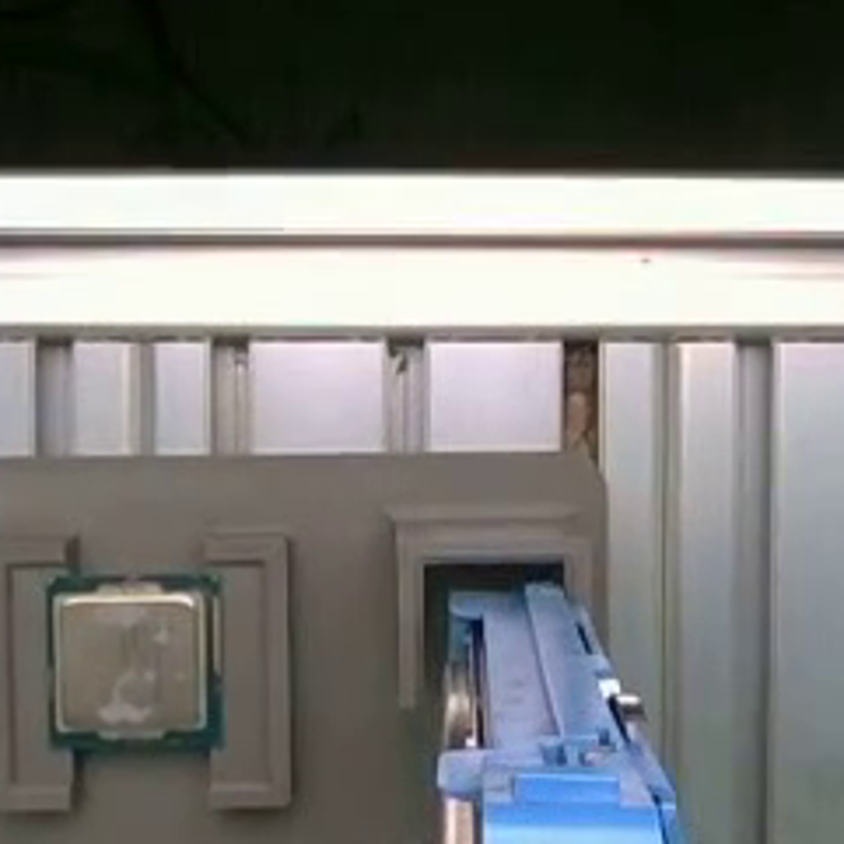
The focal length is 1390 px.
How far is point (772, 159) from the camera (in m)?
1.142
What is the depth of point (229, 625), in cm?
29.7
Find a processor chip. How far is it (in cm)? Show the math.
Location: (127, 639)
Endpoints: (50, 661), (215, 661)
Apparent span = 215 - 50 = 165 px
Actual span: about 3.5 cm
Distance = focal length * actual span / apparent span = 1390 * 3.5 / 165 = 29.5 cm
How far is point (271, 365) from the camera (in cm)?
31.3
